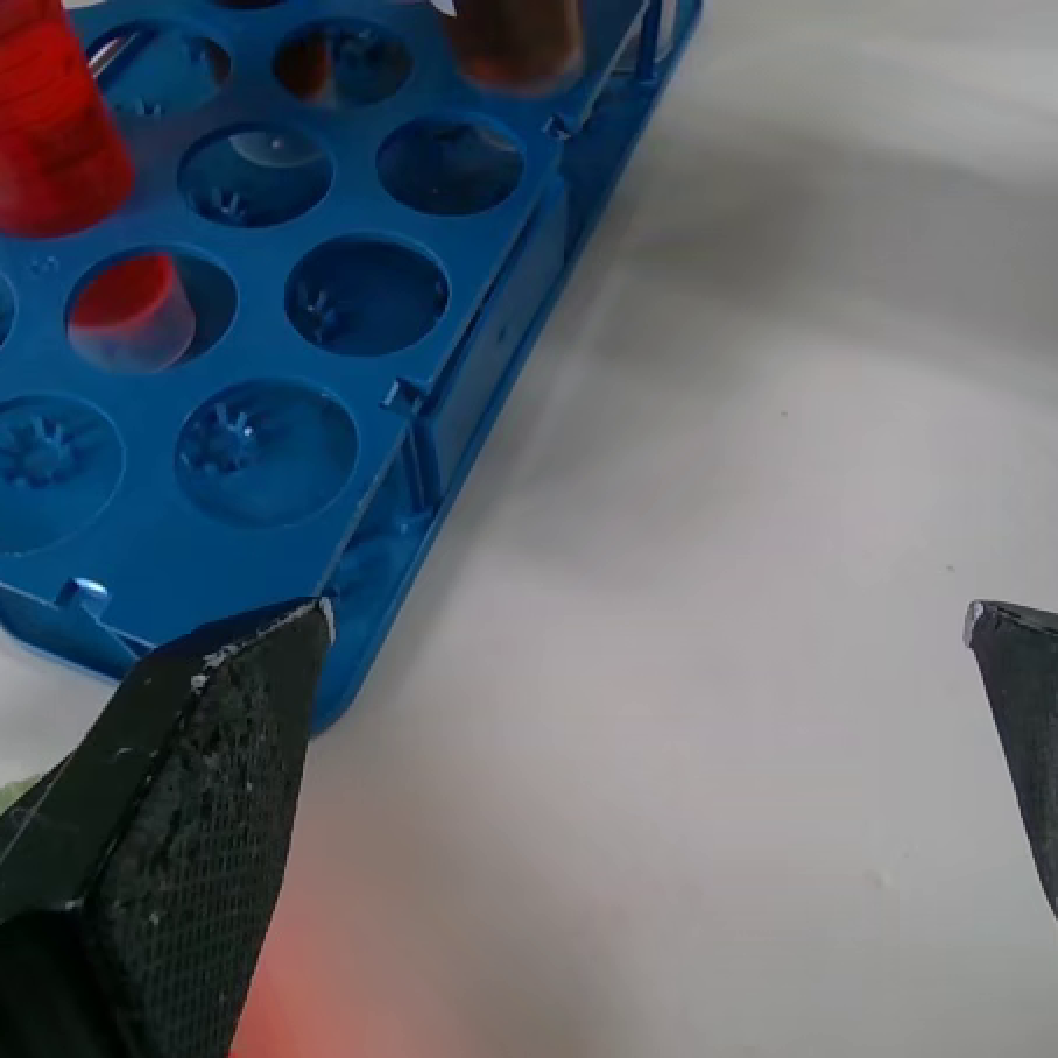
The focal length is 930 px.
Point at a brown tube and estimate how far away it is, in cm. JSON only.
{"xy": [513, 45], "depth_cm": 17.4}
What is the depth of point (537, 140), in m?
0.18
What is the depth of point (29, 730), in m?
0.17
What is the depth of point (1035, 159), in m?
0.25
